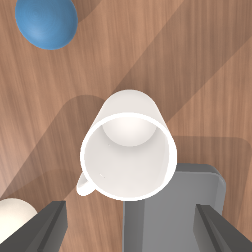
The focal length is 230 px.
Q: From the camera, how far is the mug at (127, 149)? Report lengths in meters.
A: 0.272 meters from the camera.
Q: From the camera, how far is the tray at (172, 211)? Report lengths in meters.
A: 0.310 meters from the camera.
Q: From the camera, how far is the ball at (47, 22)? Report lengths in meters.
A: 0.194 meters from the camera.
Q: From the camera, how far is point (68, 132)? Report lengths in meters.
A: 0.282 meters from the camera.
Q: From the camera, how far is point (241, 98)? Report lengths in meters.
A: 0.264 meters from the camera.
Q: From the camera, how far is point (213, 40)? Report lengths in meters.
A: 0.246 meters from the camera.
